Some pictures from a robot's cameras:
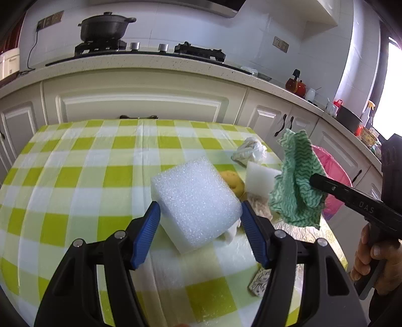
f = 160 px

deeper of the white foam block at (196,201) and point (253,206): point (253,206)
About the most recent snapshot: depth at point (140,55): 31.8 cm
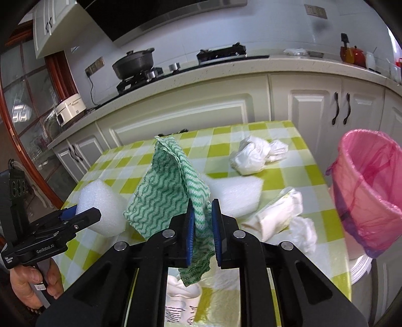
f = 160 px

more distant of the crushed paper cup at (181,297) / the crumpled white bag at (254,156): the crumpled white bag
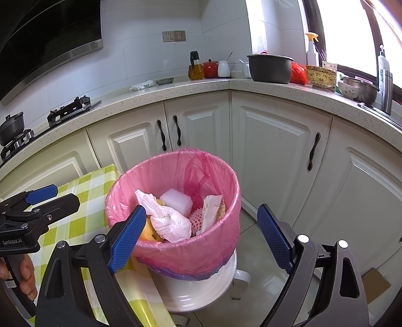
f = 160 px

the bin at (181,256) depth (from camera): 17.0 cm
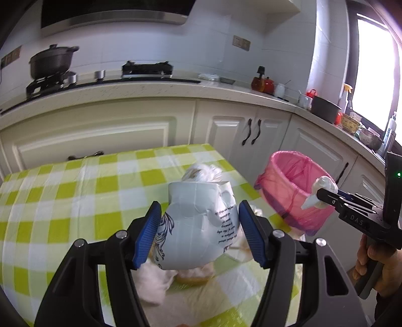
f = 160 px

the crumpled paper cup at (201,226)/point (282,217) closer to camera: the crumpled paper cup at (201,226)
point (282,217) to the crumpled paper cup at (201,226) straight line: 31.7 cm
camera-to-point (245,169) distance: 81.7 cm
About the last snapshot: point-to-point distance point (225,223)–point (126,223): 21.8 cm
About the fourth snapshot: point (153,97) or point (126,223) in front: point (126,223)
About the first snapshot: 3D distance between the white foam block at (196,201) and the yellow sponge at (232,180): 18.7 cm
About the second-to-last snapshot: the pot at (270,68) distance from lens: 41.9 cm
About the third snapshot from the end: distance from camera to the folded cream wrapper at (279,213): 17.6 cm
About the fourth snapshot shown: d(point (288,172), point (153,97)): 49.8 cm
